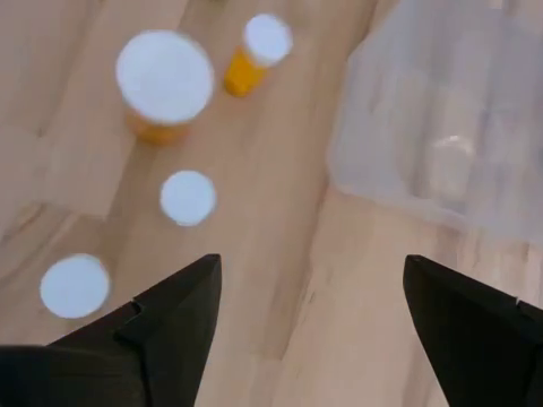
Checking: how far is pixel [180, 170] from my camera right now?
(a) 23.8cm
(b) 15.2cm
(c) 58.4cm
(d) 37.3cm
(a) 23.8cm
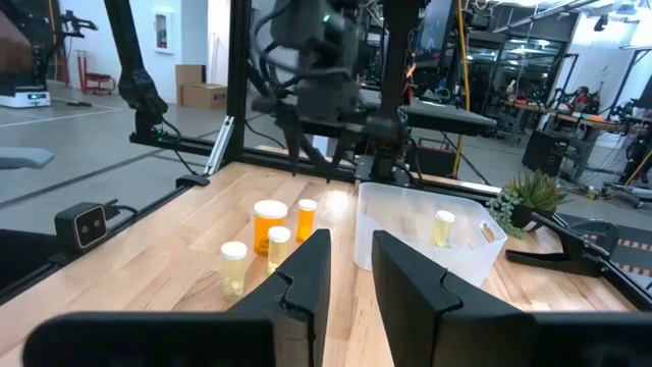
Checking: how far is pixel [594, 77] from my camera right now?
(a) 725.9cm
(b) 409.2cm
(b) 409.2cm
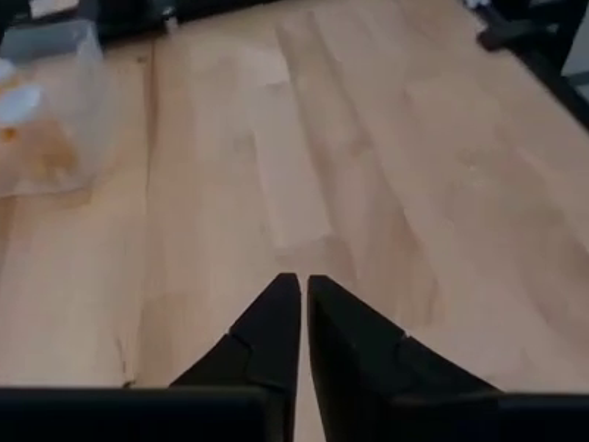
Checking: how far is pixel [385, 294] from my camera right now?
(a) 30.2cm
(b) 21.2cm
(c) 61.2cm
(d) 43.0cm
(a) 30.2cm
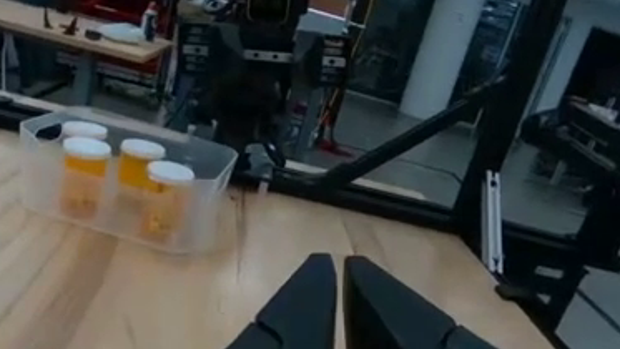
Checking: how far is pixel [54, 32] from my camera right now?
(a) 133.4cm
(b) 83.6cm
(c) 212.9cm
(c) 212.9cm
